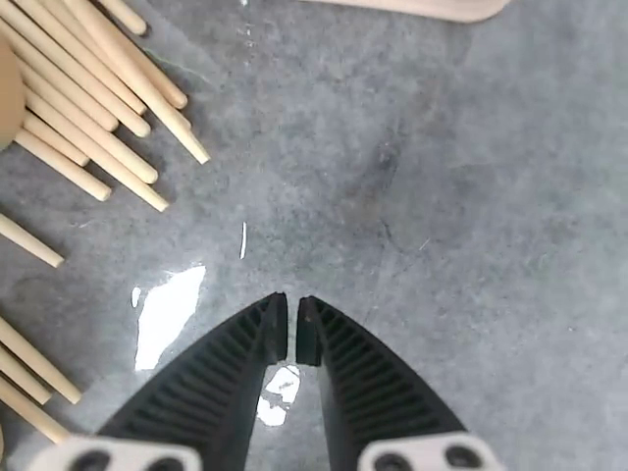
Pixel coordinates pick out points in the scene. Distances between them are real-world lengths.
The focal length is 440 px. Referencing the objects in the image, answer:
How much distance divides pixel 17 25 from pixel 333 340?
0.498 ft

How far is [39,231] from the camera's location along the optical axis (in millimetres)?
166

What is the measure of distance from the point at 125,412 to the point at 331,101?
0.118 metres

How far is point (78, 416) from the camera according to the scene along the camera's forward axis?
0.179 metres

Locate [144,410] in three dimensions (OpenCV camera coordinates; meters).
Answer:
(-0.034, 0.033, 0.085)

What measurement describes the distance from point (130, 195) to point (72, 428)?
0.099 meters

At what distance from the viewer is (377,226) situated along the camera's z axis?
0.550 ft

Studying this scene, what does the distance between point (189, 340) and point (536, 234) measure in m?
0.140

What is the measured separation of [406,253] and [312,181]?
4.5 centimetres

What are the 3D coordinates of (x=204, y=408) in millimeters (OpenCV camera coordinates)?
(-23, 34, 87)

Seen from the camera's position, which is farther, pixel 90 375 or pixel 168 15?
pixel 90 375

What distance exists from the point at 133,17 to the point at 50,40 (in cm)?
3.1

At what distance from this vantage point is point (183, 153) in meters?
0.162

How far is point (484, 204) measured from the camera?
0.167 m

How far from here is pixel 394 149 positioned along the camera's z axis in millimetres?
163

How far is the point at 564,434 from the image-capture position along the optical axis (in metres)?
0.183

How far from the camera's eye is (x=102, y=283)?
0.170 meters

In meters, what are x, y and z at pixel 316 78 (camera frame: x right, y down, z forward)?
(-0.002, -0.056, 0.158)

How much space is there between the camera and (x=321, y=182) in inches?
6.48
